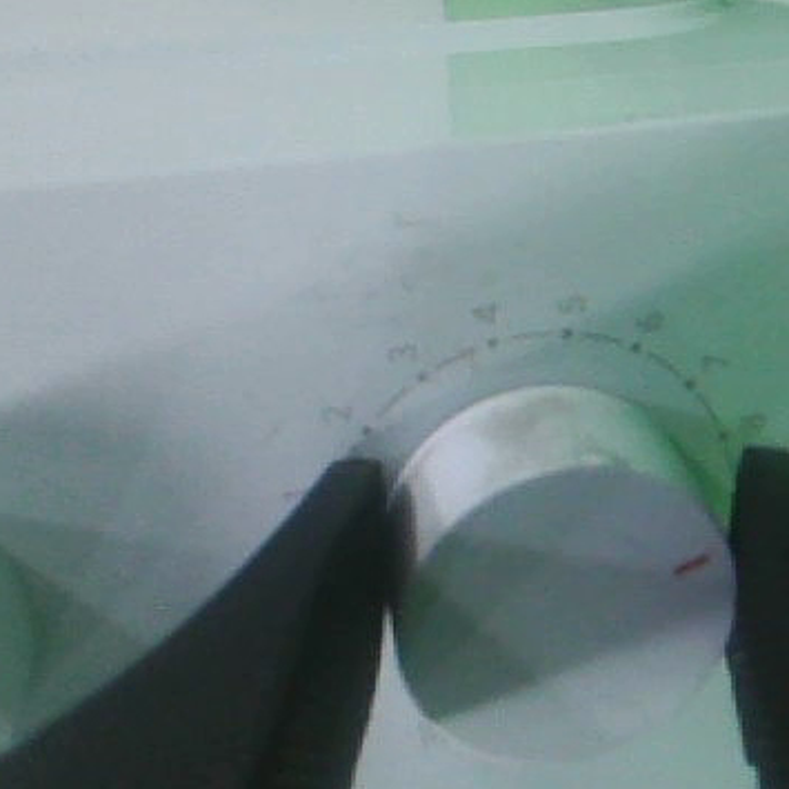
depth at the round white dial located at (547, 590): 0.11 metres
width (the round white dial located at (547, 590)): 0.03 metres
